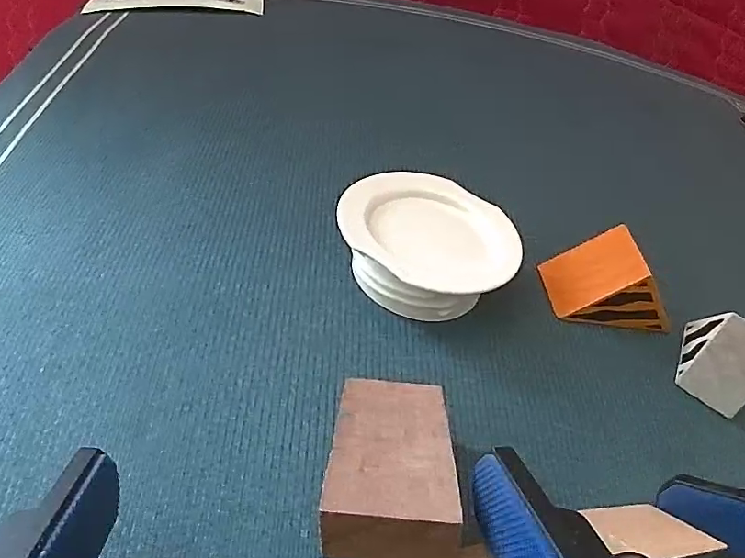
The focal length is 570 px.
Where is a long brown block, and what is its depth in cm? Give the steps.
Position in the image: (393, 466)
Edge pixels: (326, 470), (459, 479)
Apparent size = sqrt((459 - 326)**2 + (479 - 470)**2) = 133 px
Physical size ~ 2.8 cm
Distance from the camera = focal length * physical size / apparent size = 570 * 2.8 / 133 = 12.0 cm
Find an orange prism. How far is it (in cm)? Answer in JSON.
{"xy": [594, 267], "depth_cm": 19.8}
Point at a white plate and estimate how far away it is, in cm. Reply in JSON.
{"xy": [431, 235], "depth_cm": 19.2}
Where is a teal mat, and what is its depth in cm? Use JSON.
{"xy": [112, 207], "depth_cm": 21.7}
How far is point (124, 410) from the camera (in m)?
0.153
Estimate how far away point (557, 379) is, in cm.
17.7
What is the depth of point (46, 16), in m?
0.483
